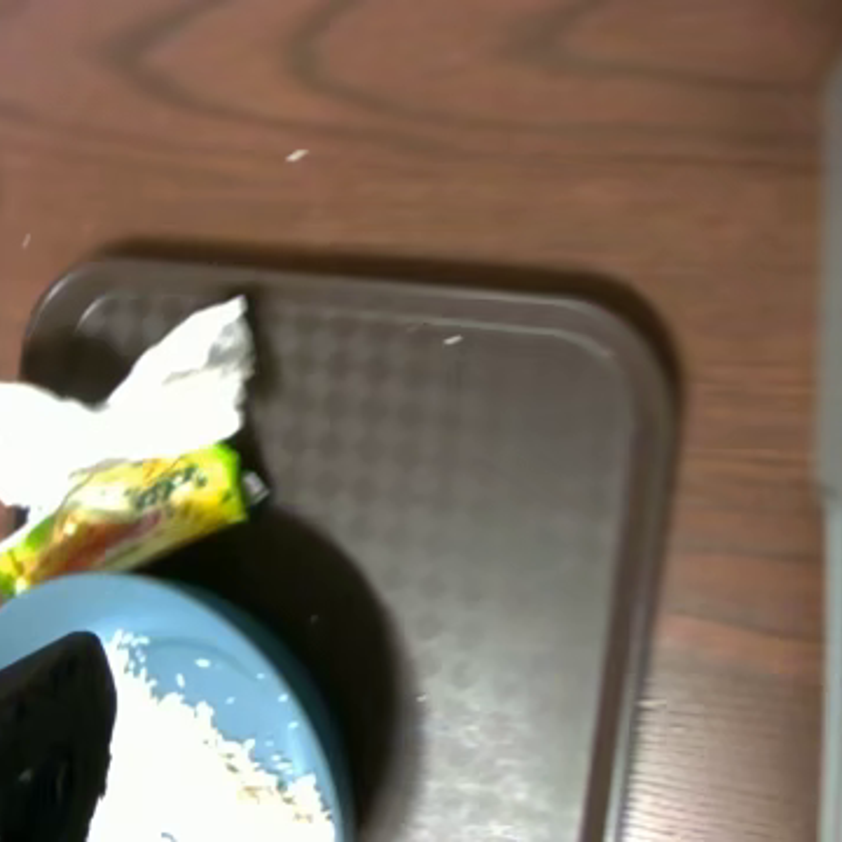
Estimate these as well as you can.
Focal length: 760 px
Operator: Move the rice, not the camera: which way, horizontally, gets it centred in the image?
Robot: Right.
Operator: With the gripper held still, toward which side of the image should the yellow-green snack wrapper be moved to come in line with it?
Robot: Right.
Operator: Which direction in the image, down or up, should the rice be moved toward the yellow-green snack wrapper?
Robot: Up.
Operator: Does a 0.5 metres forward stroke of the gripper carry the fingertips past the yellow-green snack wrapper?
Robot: Yes.
